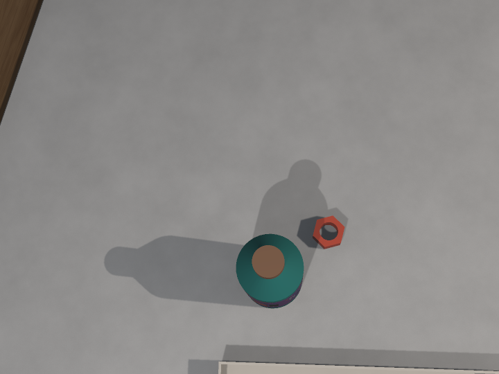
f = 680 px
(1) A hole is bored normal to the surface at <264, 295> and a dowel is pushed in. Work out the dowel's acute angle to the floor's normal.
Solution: about 55°
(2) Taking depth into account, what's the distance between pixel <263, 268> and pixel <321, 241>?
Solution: about 15 cm
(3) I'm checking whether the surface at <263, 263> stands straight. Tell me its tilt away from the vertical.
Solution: about 90°
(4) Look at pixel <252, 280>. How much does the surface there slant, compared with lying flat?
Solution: about 55°
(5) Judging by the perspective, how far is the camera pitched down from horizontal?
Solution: about 76°
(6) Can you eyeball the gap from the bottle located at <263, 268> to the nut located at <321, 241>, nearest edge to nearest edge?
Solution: about 3 cm
